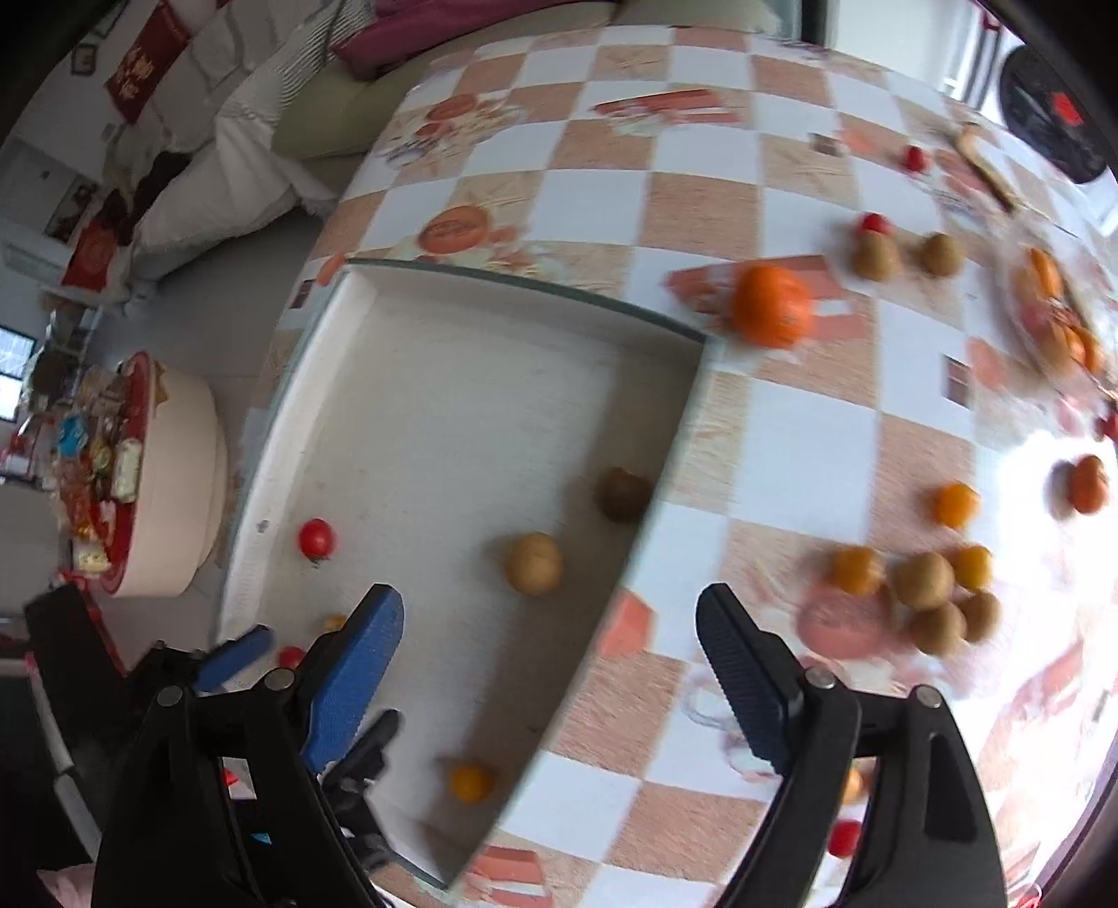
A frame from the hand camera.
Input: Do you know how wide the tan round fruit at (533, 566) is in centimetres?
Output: 2.3
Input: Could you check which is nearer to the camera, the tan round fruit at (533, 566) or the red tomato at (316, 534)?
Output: tan round fruit
